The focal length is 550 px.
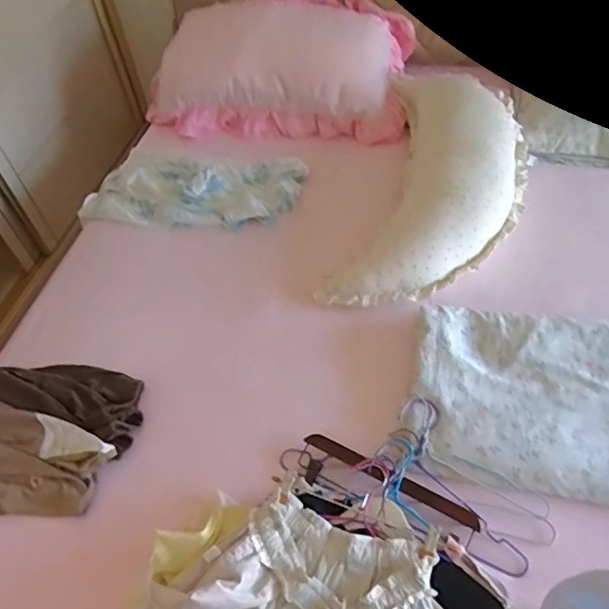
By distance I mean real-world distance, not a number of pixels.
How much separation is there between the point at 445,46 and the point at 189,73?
73.4 centimetres

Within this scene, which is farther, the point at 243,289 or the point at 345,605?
the point at 243,289

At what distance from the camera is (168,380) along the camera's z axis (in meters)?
1.07

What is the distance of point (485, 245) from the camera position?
1118 millimetres

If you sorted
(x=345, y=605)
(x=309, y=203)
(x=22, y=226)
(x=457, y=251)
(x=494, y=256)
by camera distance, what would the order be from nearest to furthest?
(x=345, y=605) < (x=457, y=251) < (x=494, y=256) < (x=309, y=203) < (x=22, y=226)

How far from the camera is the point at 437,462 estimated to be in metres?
0.89

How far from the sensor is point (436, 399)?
0.94 meters

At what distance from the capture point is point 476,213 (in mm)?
1108

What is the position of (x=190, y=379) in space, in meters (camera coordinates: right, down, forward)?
(-0.223, 0.148, 1.067)

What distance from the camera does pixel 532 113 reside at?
1.42m

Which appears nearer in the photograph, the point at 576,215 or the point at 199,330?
the point at 199,330

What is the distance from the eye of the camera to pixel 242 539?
2.559 feet

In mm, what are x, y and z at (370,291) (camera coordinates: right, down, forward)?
(135, -25, 1114)

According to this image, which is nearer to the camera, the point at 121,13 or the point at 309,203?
the point at 309,203

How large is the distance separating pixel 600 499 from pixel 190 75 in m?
1.45

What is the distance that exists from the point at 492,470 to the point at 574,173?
2.858 feet

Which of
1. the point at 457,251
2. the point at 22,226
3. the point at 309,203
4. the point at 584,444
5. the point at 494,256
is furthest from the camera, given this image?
the point at 22,226

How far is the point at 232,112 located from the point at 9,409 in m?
0.98

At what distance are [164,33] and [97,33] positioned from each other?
0.751 ft

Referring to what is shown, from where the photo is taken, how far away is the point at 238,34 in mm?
1540

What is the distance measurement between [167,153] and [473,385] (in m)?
1.06

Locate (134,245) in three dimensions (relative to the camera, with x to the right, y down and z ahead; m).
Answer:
(-0.411, -0.140, 1.341)

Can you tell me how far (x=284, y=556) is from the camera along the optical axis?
77.1 cm
